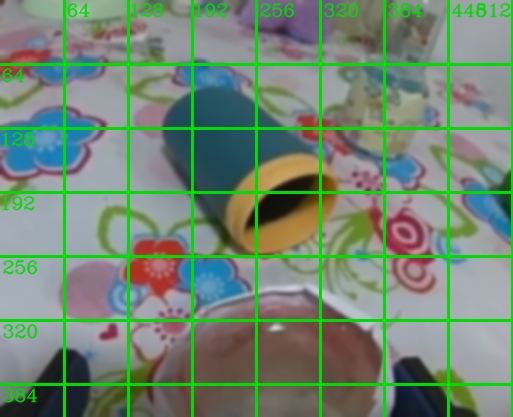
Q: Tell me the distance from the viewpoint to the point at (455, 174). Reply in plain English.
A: About 38.2 cm.
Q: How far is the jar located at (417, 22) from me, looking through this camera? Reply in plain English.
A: It's about 51.0 cm away.
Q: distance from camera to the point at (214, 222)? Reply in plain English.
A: Around 26.6 cm.
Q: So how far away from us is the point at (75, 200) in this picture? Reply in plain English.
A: It's about 25.5 cm away.
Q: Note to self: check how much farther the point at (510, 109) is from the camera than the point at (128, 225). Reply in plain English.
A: My estimate is 47.4 cm.
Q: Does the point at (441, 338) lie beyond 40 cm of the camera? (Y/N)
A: N
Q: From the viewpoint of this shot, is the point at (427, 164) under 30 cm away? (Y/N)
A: N
